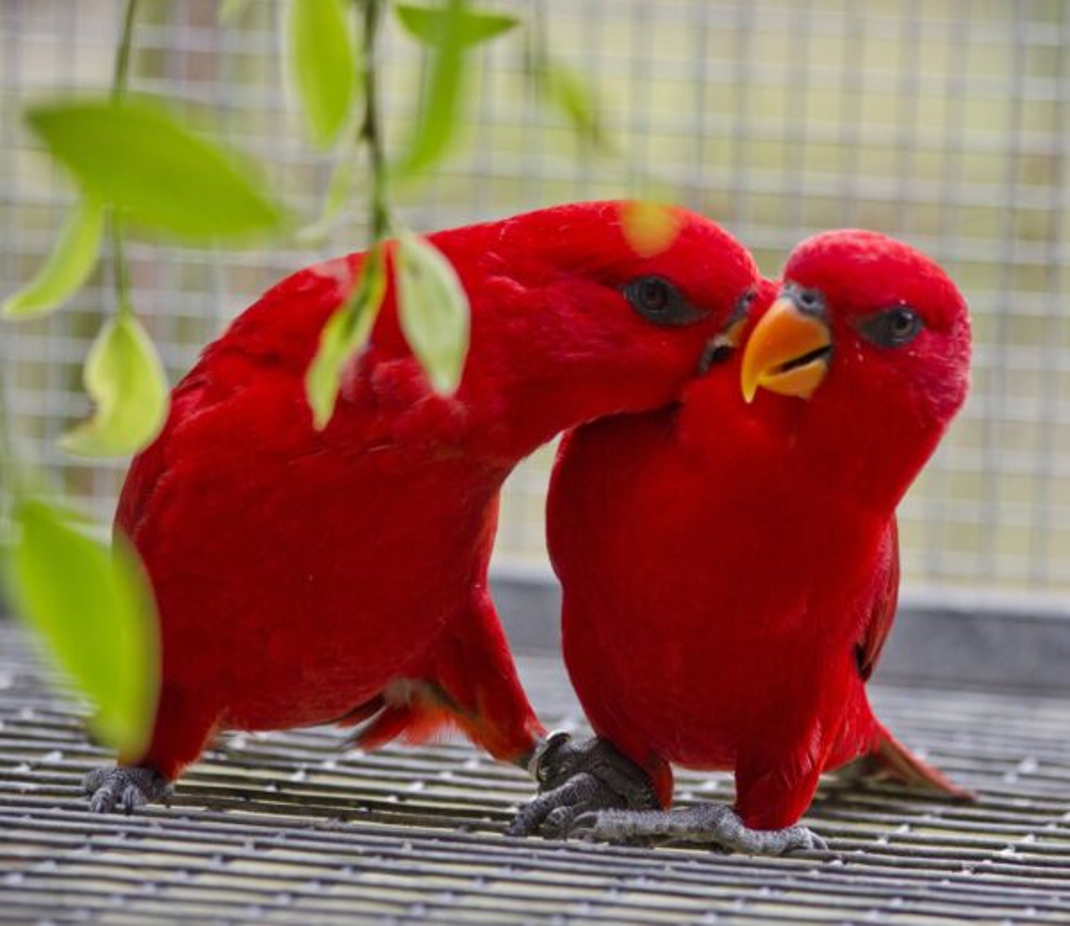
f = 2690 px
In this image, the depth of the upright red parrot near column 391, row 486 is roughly 595mm.
